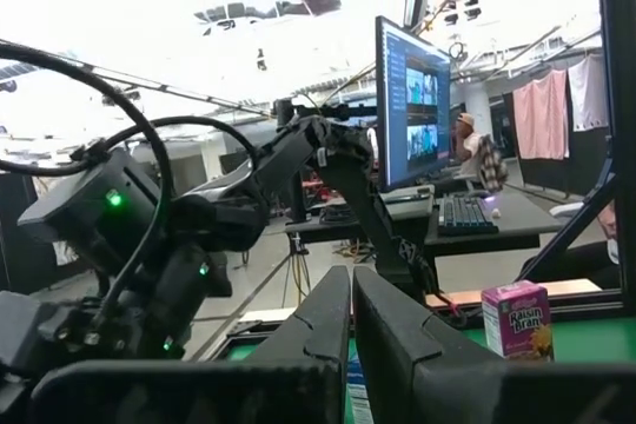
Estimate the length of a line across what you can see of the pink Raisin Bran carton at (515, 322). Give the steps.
Real size ≈ 8.3 cm
Edge pixels: (484, 326), (549, 319)
Apparent size = sqrt((549 - 484)^2 + (326 - 319)^2) = 65 px
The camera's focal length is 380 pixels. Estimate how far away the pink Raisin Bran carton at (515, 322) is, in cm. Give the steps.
Distance = focal length * real size / apparent size = 380 * 8.3 / 65 = 48.5 cm
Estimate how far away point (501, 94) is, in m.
4.792
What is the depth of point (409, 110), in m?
1.086
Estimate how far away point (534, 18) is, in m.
4.415
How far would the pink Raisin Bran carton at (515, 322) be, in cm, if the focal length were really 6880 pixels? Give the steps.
Distance = focal length * real size / apparent size = 6880 * 8.3 / 65 = 878.5 cm
